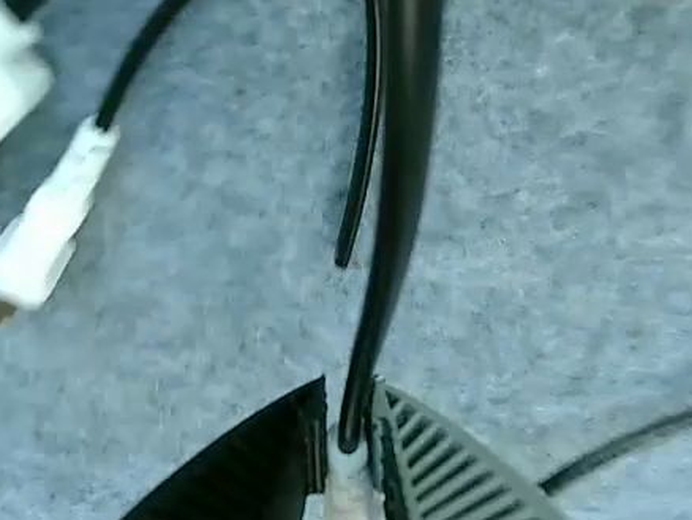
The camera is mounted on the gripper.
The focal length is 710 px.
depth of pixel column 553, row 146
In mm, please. 148 millimetres.
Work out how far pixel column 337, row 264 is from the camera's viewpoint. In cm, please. 16.6 centimetres.
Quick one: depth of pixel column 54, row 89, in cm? 15.1 centimetres.
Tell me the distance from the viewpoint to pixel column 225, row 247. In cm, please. 16.8 centimetres.
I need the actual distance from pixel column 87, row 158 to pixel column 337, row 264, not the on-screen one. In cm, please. 5.7 centimetres.
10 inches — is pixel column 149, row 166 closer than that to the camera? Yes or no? Yes.
